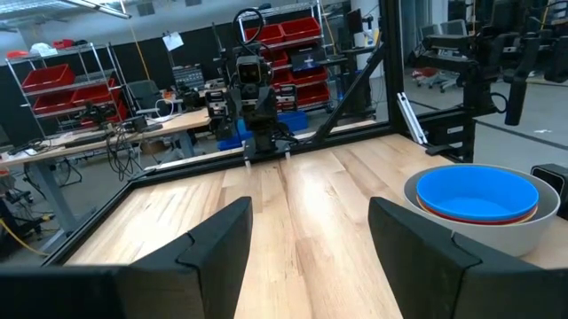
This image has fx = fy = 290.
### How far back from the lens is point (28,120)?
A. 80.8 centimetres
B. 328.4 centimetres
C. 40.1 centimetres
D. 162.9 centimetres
B

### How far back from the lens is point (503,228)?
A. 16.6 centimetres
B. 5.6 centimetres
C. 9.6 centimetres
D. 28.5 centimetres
D

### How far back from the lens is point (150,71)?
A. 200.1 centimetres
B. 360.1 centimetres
B

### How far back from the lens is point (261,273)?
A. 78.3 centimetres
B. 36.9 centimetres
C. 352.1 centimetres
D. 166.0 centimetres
B

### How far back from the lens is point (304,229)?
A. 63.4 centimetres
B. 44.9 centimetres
B

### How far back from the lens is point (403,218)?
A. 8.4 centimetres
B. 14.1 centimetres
A

